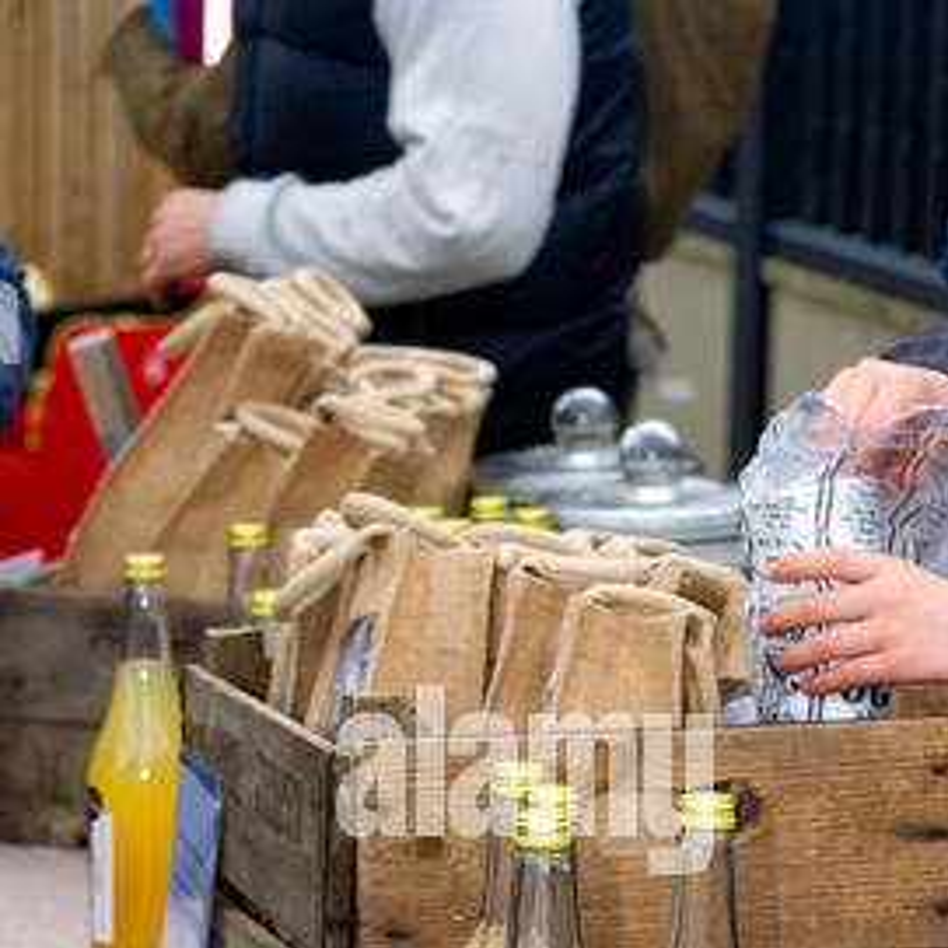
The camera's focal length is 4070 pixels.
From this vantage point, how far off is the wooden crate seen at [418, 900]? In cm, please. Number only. 267
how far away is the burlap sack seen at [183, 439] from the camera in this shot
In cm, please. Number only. 359
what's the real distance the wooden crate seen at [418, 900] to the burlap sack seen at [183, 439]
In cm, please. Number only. 102
